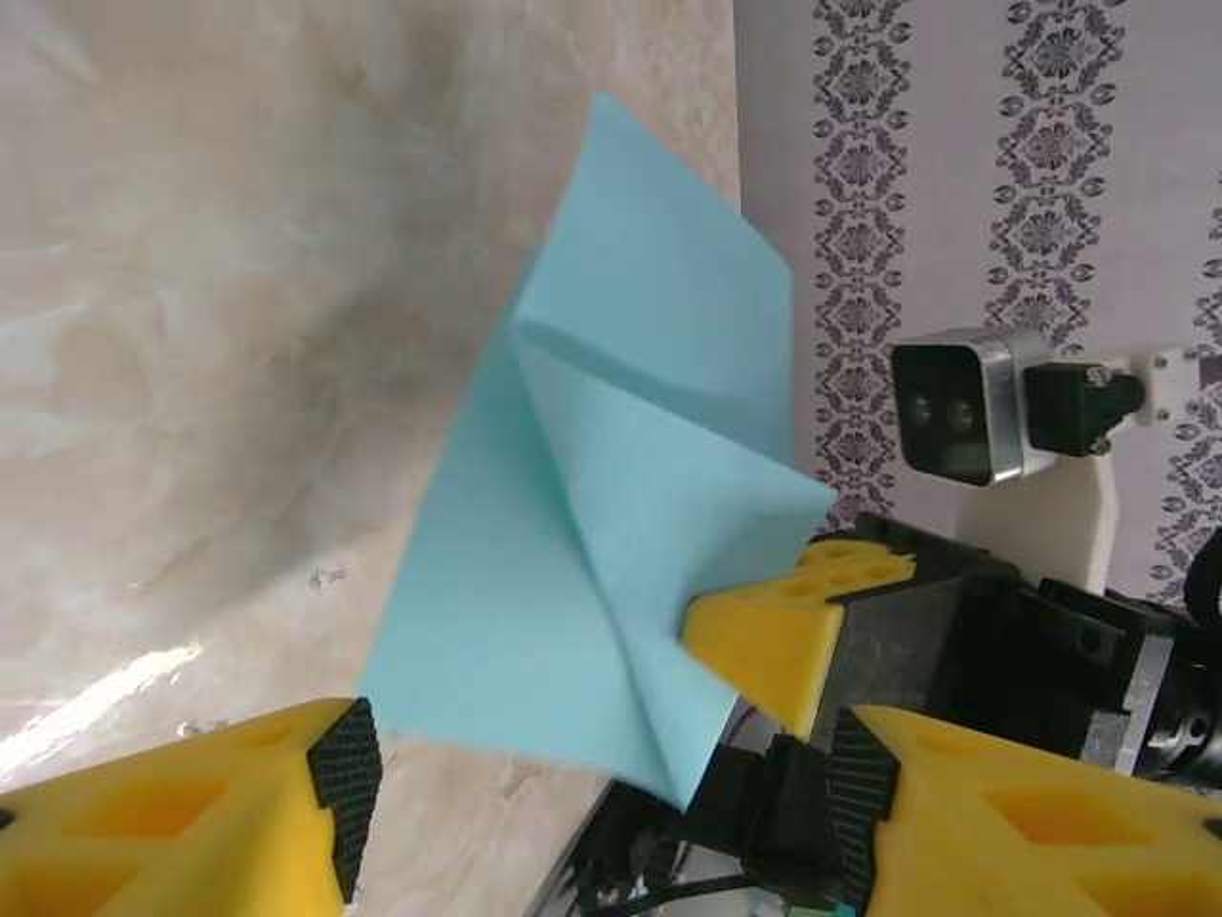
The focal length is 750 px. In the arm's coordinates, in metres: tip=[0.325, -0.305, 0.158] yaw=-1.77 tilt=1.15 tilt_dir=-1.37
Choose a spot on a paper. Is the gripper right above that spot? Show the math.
Paper: at (611, 516)
Going straight down, the gripper lands: left of the picture
Offset right in the picture ~ 0.082 m
Offset up in the picture ~ 0.014 m
Picture right, in the arm's axes = (cos(yaw), sin(yaw)) = (cos(-1.77), sin(-1.77)) = (-0.198, -0.980)
Picture up, in the arm's axes = (-sin(yaw), cos(yaw)) = (0.980, -0.198)
Move = offset right * picture right + offset up * picture up = 0.082 * (-0.198, -0.980) + 0.014 * (0.980, -0.198) = (-0.003, -0.083) m
Target = tip + move = (0.325, -0.305) + (-0.003, -0.083) = (0.322, -0.388) m
Distance to move = sqrt((-0.003)**2 + (-0.083)**2) = 0.083 m
Lined up (within 0.02 m)? 0.083 >= 0.02, so no
